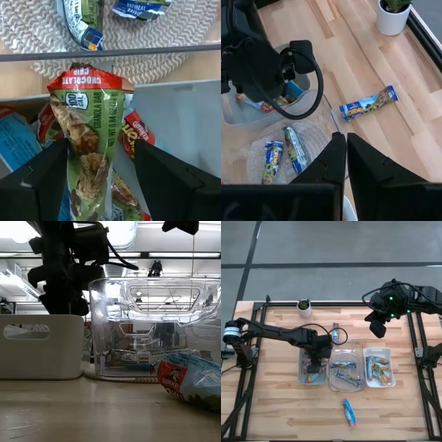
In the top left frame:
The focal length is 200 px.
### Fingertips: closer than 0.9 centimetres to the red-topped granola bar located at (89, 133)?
No

